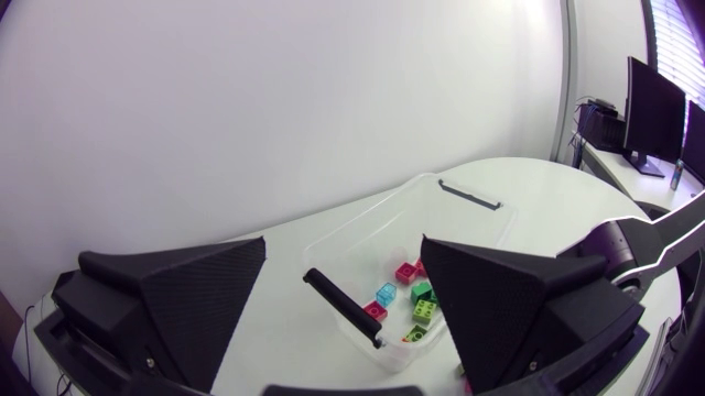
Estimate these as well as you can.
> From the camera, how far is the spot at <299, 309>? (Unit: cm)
40.3 cm
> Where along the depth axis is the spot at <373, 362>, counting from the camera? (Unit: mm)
301 mm
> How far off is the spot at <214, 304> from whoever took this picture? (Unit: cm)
6.2 cm
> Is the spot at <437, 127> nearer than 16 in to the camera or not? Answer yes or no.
no
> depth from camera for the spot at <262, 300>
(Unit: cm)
42.4 cm
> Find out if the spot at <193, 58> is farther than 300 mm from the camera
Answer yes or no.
yes
